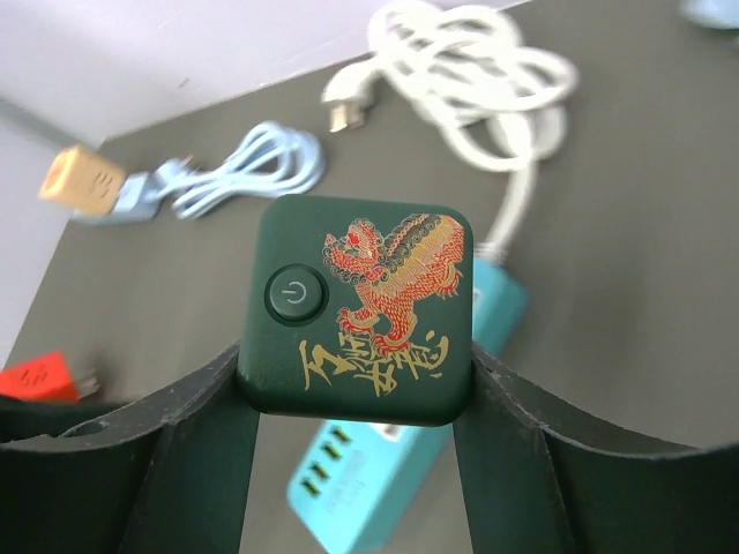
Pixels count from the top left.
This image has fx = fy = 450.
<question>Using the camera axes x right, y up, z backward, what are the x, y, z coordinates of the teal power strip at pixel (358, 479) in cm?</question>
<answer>[-0.5, -9.5, -21.6]</answer>
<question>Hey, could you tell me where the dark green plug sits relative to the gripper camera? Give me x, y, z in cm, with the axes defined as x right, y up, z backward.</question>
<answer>[-0.3, -1.1, -10.6]</answer>
